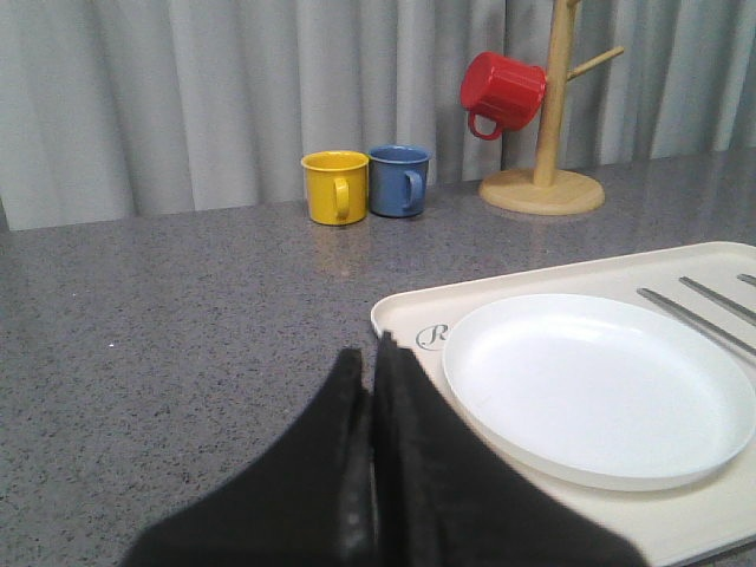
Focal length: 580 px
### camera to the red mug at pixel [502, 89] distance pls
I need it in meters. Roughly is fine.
~0.62 meters

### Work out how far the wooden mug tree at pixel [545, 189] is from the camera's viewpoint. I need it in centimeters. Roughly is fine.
~71 centimeters

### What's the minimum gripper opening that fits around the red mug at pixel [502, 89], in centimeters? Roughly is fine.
~9 centimeters

